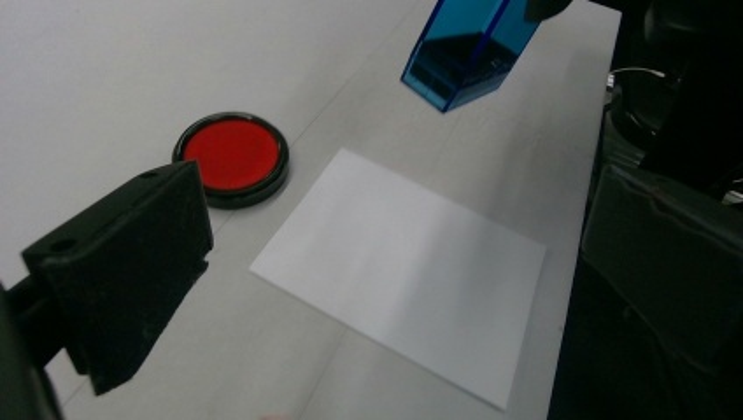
Along its longest axis, how long is the sheet? Reply in plain English.
Answer: 14.9 cm or so.
Tell me which of the stamp and the table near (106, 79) is more distant from the lens. Reply in plain English.
Answer: That's the table.
Compute the depth of the sheet in camera coordinates. Reply in plain English.
Answer: It's about 22.0 cm away.
